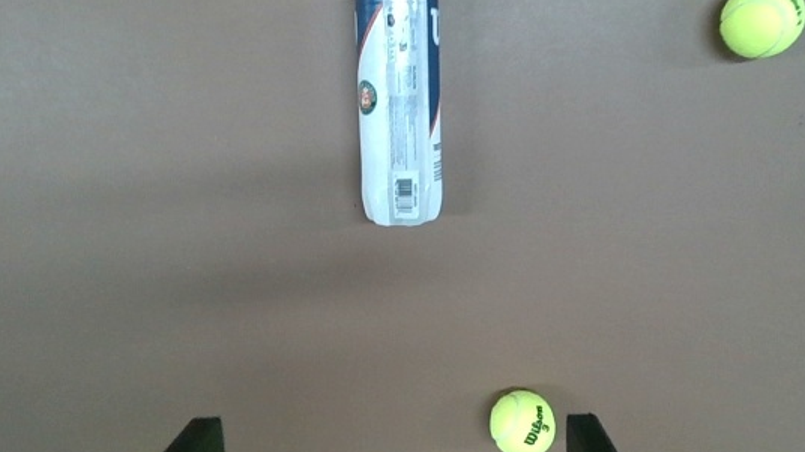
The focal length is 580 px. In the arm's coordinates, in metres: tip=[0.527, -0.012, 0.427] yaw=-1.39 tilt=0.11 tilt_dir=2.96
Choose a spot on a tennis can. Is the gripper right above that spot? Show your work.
Tennis can: pixel (398, 102)
Going straight down, the gripper lands at: (433, 191)
Gap right in the image ~ -0.027 m
Gap up in the image ~ 0.079 m
Image right, in the arm's axes = (cos(yaw), sin(yaw)) = (cos(-1.39), sin(-1.39)) = (0.180, -0.984)
Image up, in the arm's axes = (-sin(yaw), cos(yaw)) = (0.984, 0.180)
Move = gap right * image right + gap up * image up = -0.027 * (0.180, -0.984) + 0.079 * (0.984, 0.180) = (0.073, 0.041) m
Goal = tip + move = (0.527, -0.012) + (0.073, 0.041) = (0.600, 0.029) m
Distance to move = sqrt(0.073**2 + 0.041**2) = 0.084 m
Lined up (within 0.02 m)? 0.084 >= 0.02, so no
